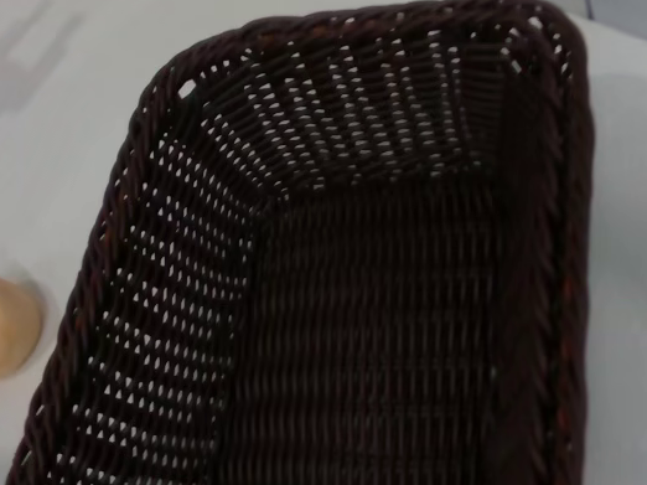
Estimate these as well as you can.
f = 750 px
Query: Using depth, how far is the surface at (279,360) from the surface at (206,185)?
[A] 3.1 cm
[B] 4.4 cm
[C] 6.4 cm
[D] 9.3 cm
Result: D
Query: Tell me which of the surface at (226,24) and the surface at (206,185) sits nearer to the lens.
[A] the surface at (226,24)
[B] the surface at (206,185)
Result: B
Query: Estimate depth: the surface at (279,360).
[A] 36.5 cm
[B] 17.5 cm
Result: A
